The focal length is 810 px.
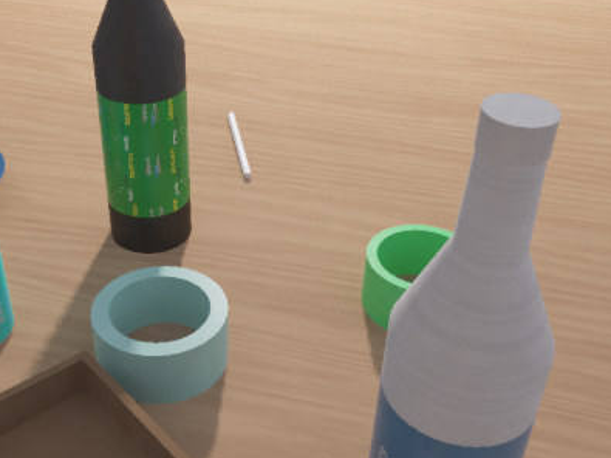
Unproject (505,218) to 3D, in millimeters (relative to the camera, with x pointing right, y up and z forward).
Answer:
(80, 4, 330)

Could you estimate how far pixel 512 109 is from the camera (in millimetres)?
319

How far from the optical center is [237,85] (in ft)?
3.370

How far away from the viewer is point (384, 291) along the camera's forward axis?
2.112ft

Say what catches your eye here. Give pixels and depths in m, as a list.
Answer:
- bottle (141, 93): 0.637 m

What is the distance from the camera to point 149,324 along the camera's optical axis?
0.649m

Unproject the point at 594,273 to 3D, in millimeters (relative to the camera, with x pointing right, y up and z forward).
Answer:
(257, -39, 739)

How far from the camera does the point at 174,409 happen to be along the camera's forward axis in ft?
1.893

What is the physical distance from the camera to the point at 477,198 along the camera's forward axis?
0.332 meters

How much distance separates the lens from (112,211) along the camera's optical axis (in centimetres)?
71.9

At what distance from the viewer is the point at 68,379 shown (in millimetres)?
565
